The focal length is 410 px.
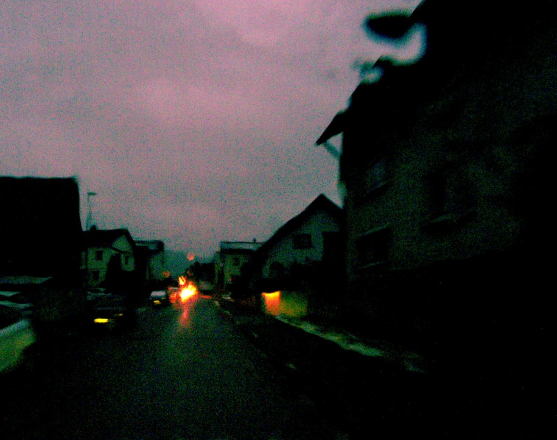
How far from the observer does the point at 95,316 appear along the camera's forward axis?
14434 millimetres

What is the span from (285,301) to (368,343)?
36.0 ft

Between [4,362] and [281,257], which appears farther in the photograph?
[281,257]

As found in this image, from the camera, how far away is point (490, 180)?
948cm

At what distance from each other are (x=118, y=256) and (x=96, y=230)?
39.3ft

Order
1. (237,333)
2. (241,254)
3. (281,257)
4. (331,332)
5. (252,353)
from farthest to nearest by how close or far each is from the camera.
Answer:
(241,254) → (281,257) → (237,333) → (331,332) → (252,353)

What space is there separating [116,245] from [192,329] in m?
36.8

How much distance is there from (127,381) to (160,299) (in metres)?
32.4

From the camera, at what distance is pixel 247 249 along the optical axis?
6913 cm

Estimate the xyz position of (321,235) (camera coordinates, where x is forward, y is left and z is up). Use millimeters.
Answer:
(41298, -4008, -1531)

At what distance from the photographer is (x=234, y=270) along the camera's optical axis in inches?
2684

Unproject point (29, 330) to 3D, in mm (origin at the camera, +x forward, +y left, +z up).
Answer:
(6756, 4578, -1955)

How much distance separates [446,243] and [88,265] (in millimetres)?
44794

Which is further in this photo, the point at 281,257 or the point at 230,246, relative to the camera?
the point at 230,246

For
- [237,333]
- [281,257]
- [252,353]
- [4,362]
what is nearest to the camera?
[4,362]

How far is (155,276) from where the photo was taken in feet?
243

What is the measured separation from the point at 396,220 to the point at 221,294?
2284 inches

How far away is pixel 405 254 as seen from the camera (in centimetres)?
1228

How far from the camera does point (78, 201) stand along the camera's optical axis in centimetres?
2381

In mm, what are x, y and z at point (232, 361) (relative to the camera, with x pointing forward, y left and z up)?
(8254, 920, -2893)

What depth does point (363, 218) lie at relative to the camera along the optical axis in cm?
1522

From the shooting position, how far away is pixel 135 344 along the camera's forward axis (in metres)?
10.8

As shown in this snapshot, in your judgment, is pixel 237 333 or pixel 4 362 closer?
pixel 4 362
